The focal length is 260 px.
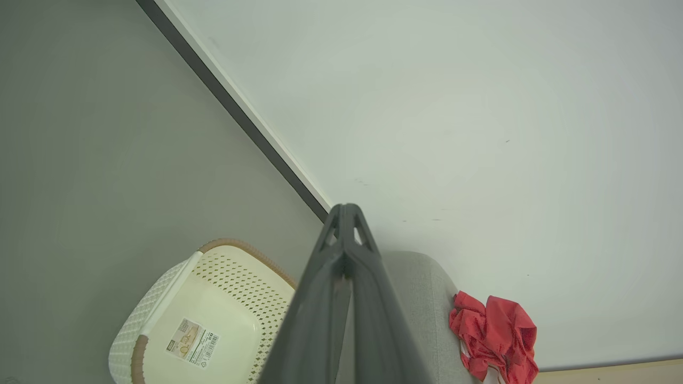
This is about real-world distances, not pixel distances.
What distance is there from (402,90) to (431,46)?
102 millimetres

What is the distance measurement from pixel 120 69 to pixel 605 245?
1.322m

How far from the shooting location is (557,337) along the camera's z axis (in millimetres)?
1103

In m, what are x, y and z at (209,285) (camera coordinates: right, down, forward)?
(-0.255, 0.155, 0.483)

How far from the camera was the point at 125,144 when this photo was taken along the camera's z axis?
44.1 centimetres

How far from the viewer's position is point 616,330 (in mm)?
1014

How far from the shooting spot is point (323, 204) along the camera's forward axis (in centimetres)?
80.1

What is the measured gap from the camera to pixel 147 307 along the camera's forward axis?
12.25 inches

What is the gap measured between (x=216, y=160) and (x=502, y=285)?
1.028 m

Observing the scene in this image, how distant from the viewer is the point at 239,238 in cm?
58.8

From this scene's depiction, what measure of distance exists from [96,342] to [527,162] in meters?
0.914

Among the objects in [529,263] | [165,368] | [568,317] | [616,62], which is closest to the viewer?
[165,368]

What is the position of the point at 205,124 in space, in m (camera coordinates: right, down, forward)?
(-0.327, -0.189, 0.599)

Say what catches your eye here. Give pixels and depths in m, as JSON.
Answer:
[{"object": "clothing", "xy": [497, 334], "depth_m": 0.544}, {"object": "basket", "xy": [214, 298], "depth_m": 0.496}]

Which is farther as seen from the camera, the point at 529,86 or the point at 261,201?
the point at 261,201

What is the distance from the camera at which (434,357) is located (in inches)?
20.34

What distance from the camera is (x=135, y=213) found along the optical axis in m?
0.424

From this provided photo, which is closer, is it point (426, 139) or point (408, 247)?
point (426, 139)
